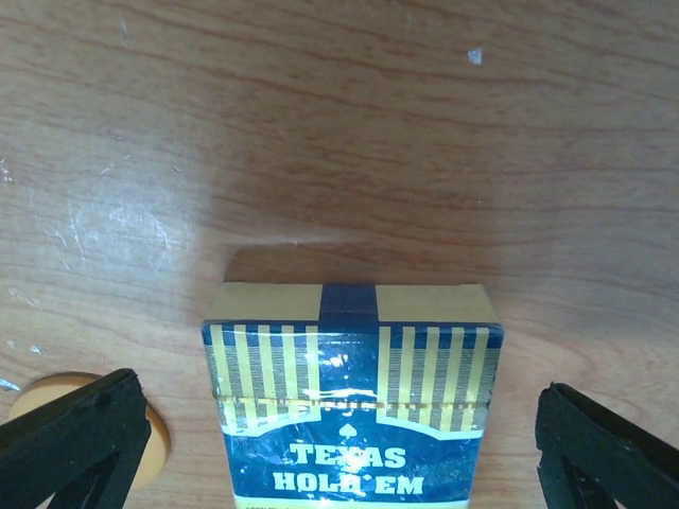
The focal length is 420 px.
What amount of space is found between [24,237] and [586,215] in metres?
0.14

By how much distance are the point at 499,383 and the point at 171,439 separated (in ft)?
0.34

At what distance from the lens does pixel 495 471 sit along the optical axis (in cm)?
13.5

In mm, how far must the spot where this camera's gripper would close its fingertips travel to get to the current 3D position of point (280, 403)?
16

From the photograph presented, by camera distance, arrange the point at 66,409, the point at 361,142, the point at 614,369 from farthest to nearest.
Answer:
the point at 614,369 > the point at 361,142 > the point at 66,409

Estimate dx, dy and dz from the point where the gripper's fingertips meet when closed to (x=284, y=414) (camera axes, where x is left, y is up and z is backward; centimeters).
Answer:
(1.4, -0.6, -0.3)

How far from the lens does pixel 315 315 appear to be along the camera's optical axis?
93 mm

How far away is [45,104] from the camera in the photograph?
8.7 cm

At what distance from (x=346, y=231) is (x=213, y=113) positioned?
0.04 meters

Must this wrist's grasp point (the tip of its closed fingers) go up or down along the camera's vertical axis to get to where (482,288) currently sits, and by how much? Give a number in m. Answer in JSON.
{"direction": "up", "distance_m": 0.024}

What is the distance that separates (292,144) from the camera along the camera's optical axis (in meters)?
0.09

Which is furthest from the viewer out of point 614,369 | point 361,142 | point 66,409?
point 614,369

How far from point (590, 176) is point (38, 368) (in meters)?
0.15

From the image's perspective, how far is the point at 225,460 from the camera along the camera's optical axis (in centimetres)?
13.7

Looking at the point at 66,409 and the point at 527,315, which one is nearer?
the point at 66,409

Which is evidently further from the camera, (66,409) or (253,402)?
(253,402)

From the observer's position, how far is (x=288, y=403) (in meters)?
0.10

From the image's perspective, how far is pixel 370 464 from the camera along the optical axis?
10.5 cm

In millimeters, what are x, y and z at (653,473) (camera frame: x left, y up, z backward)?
(-46, -33, -61)

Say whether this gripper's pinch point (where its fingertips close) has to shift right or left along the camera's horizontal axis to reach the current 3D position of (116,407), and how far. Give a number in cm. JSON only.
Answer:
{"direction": "left", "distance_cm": 4.5}

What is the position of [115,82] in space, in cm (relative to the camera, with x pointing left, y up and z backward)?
(4.6, 3.5, -8.5)

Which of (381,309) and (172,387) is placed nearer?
(381,309)

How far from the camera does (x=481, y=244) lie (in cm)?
9.9

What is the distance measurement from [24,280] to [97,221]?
0.03m

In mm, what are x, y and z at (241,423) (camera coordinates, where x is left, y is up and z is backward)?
(24, -42, -100)

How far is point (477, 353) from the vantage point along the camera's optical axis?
0.293 ft

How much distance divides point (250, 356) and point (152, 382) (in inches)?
1.93
